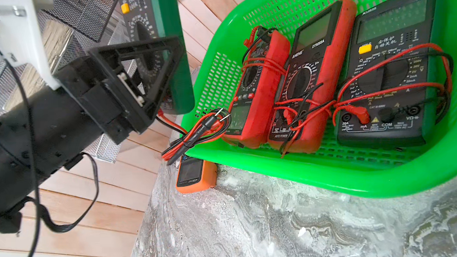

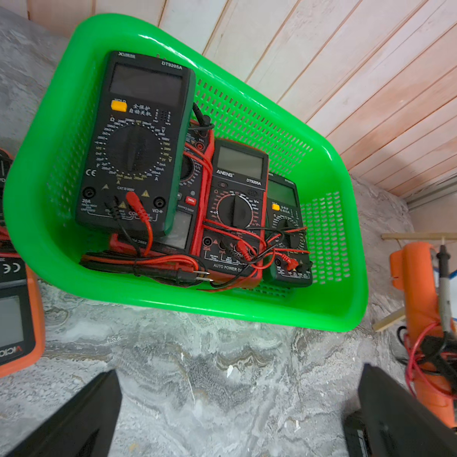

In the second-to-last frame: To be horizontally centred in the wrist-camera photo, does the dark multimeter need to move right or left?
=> left
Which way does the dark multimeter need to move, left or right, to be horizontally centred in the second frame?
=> right
